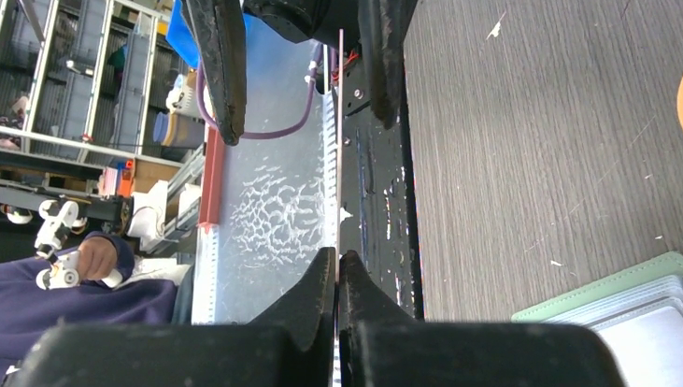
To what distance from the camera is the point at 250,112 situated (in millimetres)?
712

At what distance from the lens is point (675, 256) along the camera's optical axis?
0.201 meters

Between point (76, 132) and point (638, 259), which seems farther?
point (76, 132)

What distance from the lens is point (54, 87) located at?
10.760 ft

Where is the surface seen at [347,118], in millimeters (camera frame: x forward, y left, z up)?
(467, -7, 86)

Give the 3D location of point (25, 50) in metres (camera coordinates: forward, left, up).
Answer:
(3.209, 2.482, 1.126)

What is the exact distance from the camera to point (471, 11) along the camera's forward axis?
351 mm

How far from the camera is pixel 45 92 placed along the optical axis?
127.26 inches

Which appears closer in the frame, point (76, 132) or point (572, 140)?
point (572, 140)

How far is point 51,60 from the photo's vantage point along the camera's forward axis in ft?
10.917

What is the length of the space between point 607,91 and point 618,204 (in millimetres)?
72

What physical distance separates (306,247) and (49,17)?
4.087 meters

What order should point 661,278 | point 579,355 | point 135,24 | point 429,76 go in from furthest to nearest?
1. point 135,24
2. point 429,76
3. point 661,278
4. point 579,355

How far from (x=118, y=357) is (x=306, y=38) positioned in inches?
16.66

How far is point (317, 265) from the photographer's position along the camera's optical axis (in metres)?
0.123

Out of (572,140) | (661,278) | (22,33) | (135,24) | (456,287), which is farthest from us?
(135,24)

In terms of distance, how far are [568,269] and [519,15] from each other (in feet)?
0.639

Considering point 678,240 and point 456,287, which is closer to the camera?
point 678,240

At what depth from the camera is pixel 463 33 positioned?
0.353 metres

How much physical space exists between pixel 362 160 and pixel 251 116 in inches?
13.48

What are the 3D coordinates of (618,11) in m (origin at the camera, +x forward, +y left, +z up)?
(0.253, -0.174, 0.114)

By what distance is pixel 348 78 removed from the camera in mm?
467

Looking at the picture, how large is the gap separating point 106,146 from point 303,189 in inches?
134.43
